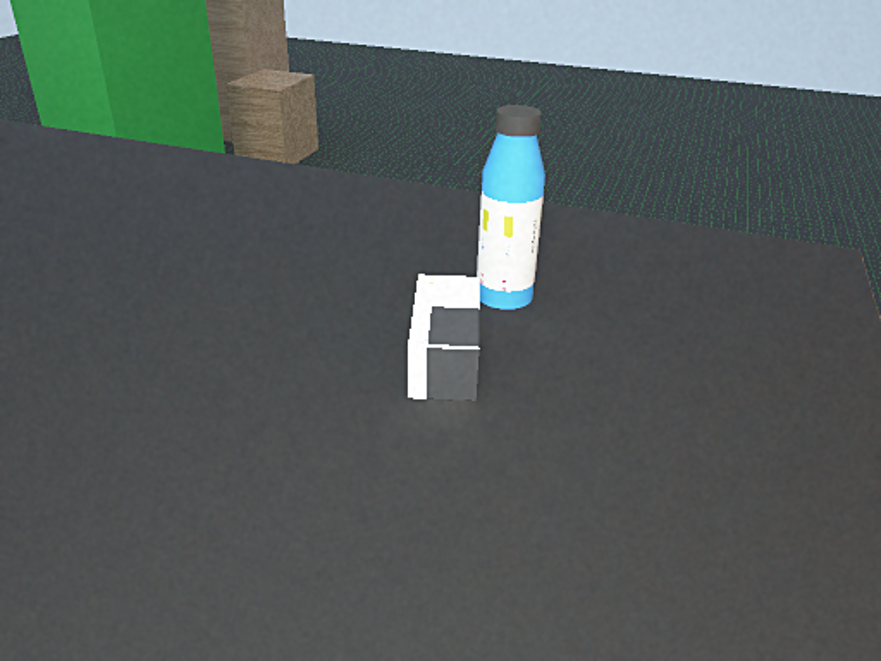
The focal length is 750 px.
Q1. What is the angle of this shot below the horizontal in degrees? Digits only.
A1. 32

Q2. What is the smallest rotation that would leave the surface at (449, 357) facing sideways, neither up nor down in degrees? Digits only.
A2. 1

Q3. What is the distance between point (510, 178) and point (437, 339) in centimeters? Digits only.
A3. 13.2

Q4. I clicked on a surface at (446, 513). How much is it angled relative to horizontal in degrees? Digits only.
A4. 0

